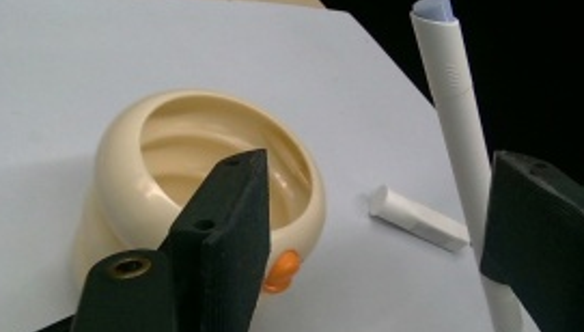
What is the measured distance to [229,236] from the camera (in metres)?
0.08

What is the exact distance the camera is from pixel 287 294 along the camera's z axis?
29.1cm

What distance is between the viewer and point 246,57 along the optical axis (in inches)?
17.19

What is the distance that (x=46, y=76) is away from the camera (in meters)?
0.32

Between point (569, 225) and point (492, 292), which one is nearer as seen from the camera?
point (569, 225)

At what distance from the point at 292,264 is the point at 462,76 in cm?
10.1

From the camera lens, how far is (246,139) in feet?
0.81

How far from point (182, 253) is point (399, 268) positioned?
0.976 feet

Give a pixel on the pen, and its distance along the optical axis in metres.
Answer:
(462,158), 0.149 metres

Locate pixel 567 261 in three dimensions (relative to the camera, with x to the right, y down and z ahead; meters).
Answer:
(0.047, 0.016, 0.074)

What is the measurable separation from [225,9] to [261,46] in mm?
54

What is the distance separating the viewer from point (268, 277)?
0.620 feet

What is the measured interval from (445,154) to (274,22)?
0.23 meters

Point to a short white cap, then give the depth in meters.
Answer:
(419, 216), 0.364 meters

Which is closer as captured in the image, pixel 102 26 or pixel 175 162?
pixel 175 162

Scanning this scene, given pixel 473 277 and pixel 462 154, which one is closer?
pixel 462 154

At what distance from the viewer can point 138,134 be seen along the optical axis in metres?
0.19

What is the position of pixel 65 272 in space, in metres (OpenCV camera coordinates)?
(-0.111, 0.053, 0.243)

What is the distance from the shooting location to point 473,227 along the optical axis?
0.536 feet
